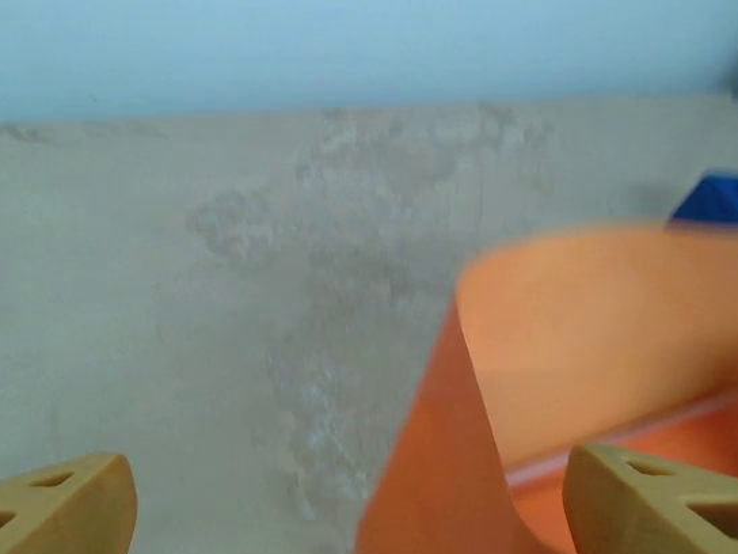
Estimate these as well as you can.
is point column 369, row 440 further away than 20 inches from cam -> no
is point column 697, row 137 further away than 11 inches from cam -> yes
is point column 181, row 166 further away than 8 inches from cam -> yes
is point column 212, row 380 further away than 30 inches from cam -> no
